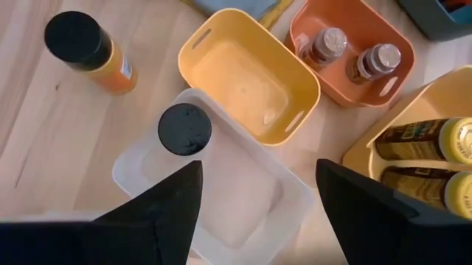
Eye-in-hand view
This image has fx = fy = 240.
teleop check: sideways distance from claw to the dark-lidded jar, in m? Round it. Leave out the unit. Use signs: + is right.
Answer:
-0.05
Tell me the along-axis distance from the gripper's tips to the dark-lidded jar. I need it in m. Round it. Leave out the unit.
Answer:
0.09
